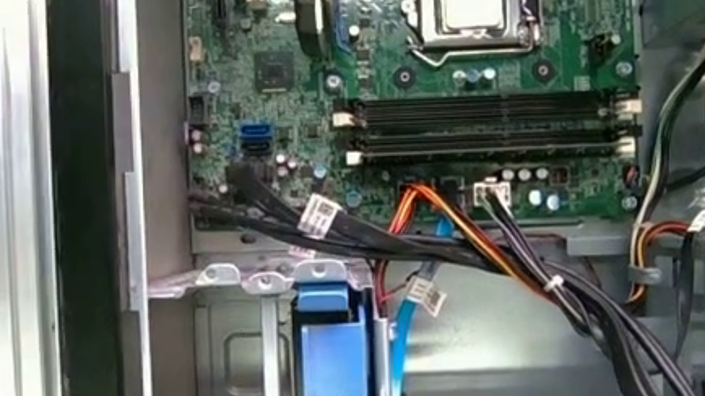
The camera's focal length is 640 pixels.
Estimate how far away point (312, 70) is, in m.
0.352
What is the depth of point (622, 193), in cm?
34.6
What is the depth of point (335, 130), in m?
0.351
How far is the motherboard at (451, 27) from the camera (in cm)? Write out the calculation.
Actual size: about 24.4 cm
Edge pixels: (185, 27), (632, 27)
Size in pixels = 632 - 185 = 447 px
Depth = focal length * actual size / size in pixels = 640 * 24.4 / 447 = 34.9 cm
